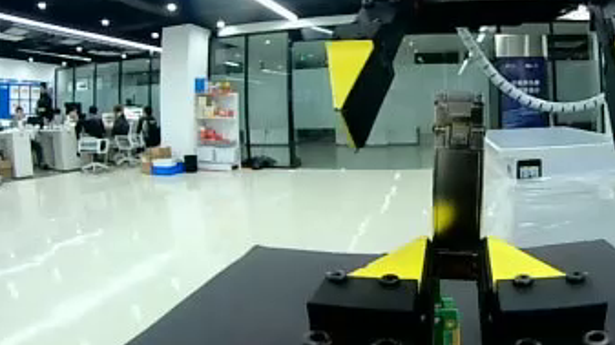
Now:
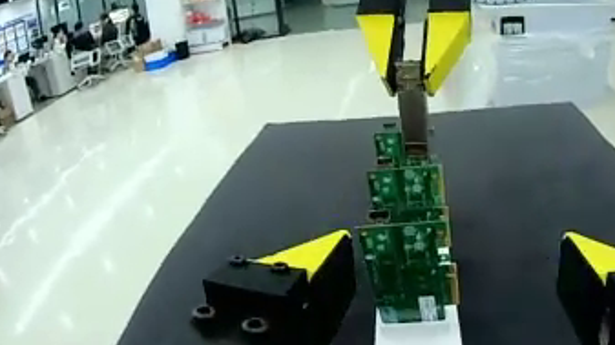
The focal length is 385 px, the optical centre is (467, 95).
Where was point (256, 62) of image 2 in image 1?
[265, 190]
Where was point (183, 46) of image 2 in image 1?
[192, 160]
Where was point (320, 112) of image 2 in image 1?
[325, 248]
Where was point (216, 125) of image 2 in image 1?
[215, 243]
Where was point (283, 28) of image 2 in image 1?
[295, 161]
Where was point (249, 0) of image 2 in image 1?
[262, 128]
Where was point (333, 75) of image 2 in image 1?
[341, 214]
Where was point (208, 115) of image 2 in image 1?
[209, 233]
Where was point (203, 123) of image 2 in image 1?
[202, 239]
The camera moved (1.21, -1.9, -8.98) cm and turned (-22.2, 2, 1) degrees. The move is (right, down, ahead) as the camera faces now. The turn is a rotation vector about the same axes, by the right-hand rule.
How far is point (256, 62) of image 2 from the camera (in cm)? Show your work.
In image 1: (265, 190)
Lens distortion: too large to triangulate
Depth ≈ 419.0 cm
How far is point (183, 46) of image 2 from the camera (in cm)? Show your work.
In image 1: (192, 160)
Lens distortion: too large to triangulate
Depth ≈ 464.1 cm
